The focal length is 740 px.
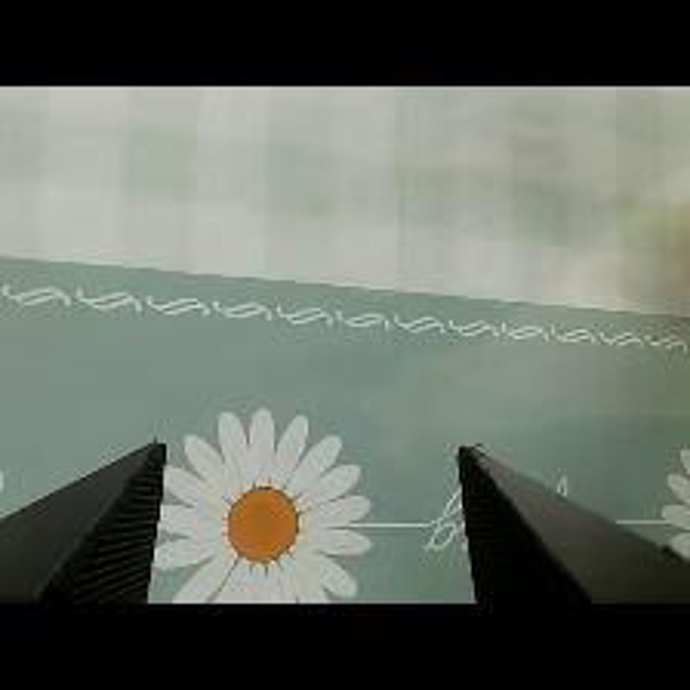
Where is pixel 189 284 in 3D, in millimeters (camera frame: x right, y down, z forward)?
(-69, -38, 387)

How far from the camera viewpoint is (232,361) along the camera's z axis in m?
0.388

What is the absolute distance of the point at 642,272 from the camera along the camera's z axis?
1.566ft

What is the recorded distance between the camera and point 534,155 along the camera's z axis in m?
0.465

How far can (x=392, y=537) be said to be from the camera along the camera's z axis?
1.312 ft

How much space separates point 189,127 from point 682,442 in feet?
1.163

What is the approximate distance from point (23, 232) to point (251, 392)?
0.139m

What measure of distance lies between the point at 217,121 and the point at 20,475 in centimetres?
21.1

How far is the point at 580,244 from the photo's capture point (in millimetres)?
466

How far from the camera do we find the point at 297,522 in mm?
385

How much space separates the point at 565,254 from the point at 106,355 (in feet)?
0.926

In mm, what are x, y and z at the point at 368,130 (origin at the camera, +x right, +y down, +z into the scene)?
(27, -132, 432)

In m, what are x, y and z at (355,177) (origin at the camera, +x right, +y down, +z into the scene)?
(0.020, -0.104, 0.425)

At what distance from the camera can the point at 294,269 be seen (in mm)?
406

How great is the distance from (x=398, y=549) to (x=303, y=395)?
0.322 ft

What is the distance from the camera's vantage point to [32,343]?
0.360 meters

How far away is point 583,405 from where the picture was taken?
449 millimetres

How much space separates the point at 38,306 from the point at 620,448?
344mm
